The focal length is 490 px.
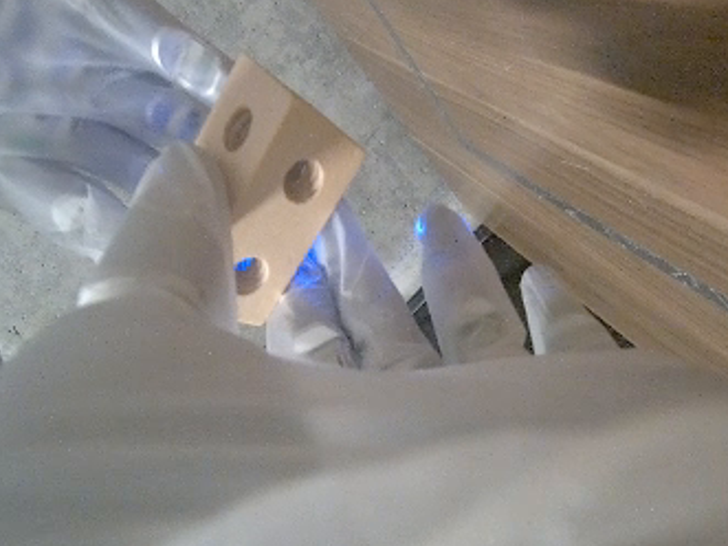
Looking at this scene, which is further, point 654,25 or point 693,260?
point 693,260

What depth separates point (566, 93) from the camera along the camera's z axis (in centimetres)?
24.9

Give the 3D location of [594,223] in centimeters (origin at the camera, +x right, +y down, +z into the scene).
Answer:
(16.5, -3.1, 34.5)

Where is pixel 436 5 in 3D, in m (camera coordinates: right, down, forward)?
(0.044, -0.143, 0.306)

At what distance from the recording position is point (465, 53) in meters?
0.323

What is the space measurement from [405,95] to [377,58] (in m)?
0.045

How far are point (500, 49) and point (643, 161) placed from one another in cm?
9.6

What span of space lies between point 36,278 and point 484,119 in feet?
1.844

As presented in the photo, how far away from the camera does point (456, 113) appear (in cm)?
43.3

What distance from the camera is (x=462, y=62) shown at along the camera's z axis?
338 mm

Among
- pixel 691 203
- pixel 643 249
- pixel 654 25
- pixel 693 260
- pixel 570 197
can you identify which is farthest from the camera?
pixel 570 197

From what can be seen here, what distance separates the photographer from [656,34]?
167 millimetres

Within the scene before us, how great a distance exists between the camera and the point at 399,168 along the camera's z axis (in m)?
0.746

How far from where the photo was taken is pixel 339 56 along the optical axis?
64.7 cm

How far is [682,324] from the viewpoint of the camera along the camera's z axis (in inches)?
13.62

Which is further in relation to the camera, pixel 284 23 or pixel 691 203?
pixel 284 23

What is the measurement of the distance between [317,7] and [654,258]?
0.453 metres

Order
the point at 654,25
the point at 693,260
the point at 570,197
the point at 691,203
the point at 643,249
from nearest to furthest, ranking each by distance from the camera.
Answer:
the point at 654,25
the point at 691,203
the point at 693,260
the point at 643,249
the point at 570,197

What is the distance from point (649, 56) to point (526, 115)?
133 millimetres

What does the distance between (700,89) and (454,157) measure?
0.407 m

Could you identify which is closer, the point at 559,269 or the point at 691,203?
the point at 691,203

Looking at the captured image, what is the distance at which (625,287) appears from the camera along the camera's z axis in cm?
39.0

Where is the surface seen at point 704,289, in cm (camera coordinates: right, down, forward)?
(19.6, 0.9, 27.2)
